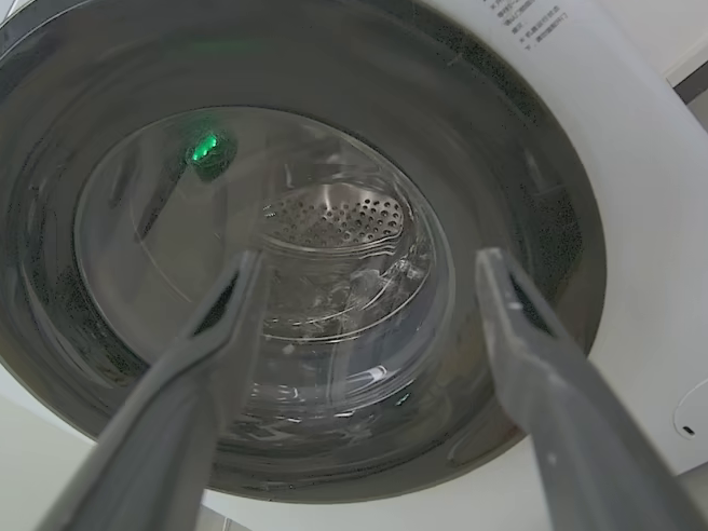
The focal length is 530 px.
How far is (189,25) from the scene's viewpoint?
28.9 centimetres

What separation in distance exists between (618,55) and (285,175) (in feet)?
0.83

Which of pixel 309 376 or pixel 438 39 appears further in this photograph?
pixel 309 376

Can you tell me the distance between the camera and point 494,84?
11.24 inches

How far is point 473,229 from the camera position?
361 millimetres

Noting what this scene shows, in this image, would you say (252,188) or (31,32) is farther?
(252,188)

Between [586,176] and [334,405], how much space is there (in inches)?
12.81

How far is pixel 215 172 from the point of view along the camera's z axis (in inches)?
16.69

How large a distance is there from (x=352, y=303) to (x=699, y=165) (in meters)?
0.30

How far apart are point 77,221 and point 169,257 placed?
84mm

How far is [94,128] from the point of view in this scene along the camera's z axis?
0.35 m

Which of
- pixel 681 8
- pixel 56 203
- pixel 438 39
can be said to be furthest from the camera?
pixel 681 8

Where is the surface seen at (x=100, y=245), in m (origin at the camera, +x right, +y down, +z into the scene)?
(-0.206, -0.017, 0.432)

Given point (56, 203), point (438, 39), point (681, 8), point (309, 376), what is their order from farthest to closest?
1. point (681, 8)
2. point (309, 376)
3. point (56, 203)
4. point (438, 39)

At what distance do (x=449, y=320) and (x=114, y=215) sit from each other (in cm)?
28.1

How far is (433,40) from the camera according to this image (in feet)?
0.90

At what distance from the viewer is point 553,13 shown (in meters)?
0.29

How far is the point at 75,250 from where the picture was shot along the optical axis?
0.42 m

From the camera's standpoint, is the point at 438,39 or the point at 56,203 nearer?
the point at 438,39

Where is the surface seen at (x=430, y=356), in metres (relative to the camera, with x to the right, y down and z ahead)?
(0.066, 0.080, 0.475)

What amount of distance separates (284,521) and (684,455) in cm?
43.9

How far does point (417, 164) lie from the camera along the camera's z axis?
0.34 metres

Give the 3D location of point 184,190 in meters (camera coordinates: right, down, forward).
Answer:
(-0.139, -0.062, 0.430)
